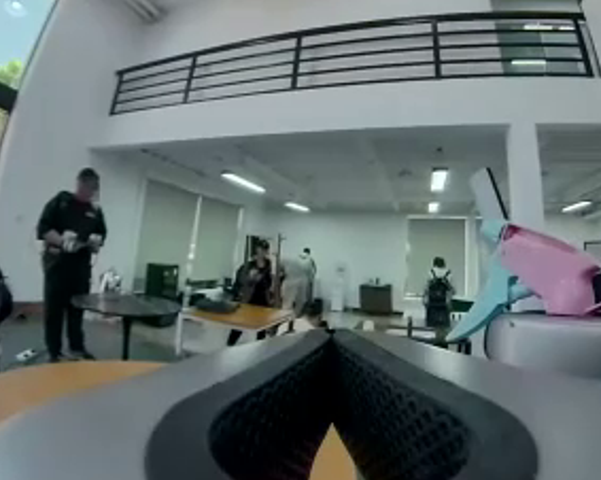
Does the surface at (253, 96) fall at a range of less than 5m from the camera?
yes
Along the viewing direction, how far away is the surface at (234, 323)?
approximately 2.67m
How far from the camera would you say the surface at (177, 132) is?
approximately 2.85m
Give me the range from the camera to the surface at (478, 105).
approximately 1.88m
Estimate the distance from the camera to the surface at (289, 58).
approximately 2.62m
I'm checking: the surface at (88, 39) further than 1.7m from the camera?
yes
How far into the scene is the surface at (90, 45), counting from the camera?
approximately 3.03m
